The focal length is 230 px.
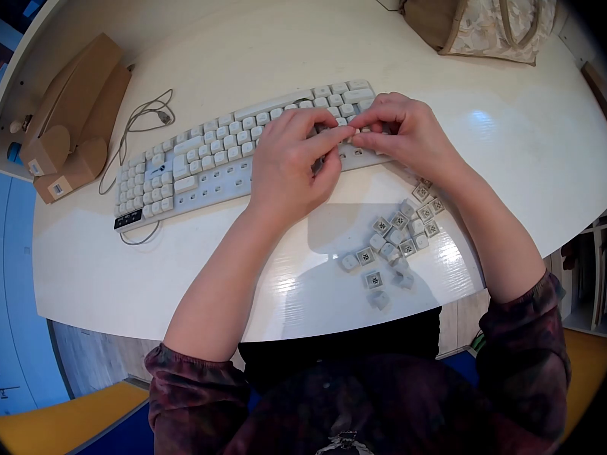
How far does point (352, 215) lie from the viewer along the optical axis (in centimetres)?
25.9

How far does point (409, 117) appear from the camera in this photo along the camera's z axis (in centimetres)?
18.4

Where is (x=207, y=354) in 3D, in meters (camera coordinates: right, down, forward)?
(-0.101, 0.140, 0.212)

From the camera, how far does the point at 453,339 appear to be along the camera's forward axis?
0.825 metres

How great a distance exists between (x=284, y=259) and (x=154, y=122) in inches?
12.93

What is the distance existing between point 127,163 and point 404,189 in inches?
16.32

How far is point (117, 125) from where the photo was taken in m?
0.348

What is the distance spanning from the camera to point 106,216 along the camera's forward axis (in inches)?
11.97

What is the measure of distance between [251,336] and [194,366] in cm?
8.3

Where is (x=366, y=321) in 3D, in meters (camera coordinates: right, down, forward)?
(0.073, 0.105, 0.243)

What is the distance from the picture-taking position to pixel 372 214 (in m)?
0.255

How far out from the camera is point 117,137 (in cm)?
34.3

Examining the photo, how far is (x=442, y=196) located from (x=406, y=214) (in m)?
0.052

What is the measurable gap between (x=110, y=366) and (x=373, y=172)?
6.803 feet

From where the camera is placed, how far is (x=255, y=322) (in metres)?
0.259

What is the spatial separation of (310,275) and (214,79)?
1.142ft

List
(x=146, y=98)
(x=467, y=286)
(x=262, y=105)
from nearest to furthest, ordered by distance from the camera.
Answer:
1. (x=467, y=286)
2. (x=262, y=105)
3. (x=146, y=98)

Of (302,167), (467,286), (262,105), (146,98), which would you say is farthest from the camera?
(146,98)

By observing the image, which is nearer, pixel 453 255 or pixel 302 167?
pixel 302 167

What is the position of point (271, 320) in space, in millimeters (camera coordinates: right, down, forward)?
(-36, 110, 258)

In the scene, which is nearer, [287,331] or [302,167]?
[302,167]

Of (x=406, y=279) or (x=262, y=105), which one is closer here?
(x=406, y=279)

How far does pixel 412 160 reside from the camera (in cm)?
20.1
